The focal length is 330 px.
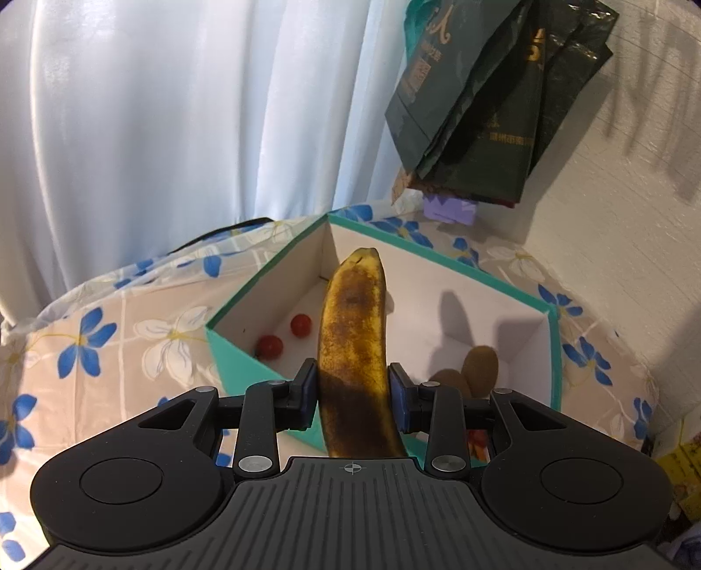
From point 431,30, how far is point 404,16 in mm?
97

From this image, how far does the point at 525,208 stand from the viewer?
0.560 metres

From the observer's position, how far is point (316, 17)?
346 millimetres

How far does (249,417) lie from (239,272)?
37.8cm

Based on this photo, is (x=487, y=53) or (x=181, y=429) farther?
(x=487, y=53)

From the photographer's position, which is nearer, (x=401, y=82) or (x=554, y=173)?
(x=401, y=82)

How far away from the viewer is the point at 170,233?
473 mm

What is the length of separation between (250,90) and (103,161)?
0.231m

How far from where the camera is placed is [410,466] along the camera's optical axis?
0.201 ft

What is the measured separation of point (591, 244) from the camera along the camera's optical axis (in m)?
0.468

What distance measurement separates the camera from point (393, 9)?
0.366m

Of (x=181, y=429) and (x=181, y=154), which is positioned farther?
(x=181, y=154)

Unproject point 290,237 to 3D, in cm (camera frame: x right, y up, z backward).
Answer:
(-9.2, 8.0, -49.3)

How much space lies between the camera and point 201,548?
0.119 ft

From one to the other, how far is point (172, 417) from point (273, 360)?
0.276 m

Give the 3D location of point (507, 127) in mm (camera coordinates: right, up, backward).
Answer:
(189, 195, -328)

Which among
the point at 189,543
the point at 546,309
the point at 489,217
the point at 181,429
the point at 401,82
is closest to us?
the point at 189,543

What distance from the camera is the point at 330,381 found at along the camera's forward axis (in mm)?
129

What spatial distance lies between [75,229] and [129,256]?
0.370 feet

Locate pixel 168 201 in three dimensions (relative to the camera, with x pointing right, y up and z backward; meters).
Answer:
(-0.279, 0.136, -0.435)

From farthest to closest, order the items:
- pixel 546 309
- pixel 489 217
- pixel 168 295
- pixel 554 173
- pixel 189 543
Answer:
pixel 489 217
pixel 554 173
pixel 168 295
pixel 546 309
pixel 189 543

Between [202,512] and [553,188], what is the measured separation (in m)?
0.640

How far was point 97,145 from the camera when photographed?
0.295m
